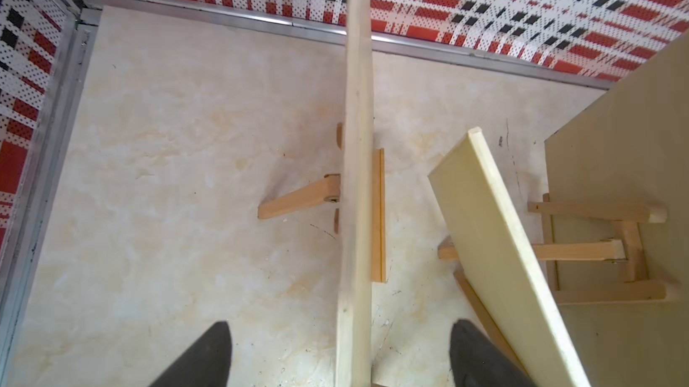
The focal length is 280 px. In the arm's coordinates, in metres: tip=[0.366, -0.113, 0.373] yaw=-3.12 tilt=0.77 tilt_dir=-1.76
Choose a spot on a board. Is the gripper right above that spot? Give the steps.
Board: at (649, 146)
Spot straight below the gripper: (292, 280)
Gap right in the picture ≈ 0.349 m
Gap up in the picture ≈ 0.132 m
Picture right, in the arm's axes = (cos(yaw), sin(yaw)) = (cos(-3.12), sin(-3.12)) = (-1.000, -0.022)
Picture up, in the arm's axes = (-sin(yaw), cos(yaw)) = (0.022, -1.000)
Move = gap right * picture right + gap up * picture up = 0.349 * (-1.000, -0.022) + 0.132 * (0.022, -1.000) = (-0.346, -0.140) m
New position = tip + move = (0.366, -0.113) + (-0.346, -0.140) = (0.020, -0.253) m
Length of the move = sqrt((-0.346)^2 + (-0.140)^2) = 0.373 m
Lined up (within 0.02 m)? 0.373 >= 0.02, so no
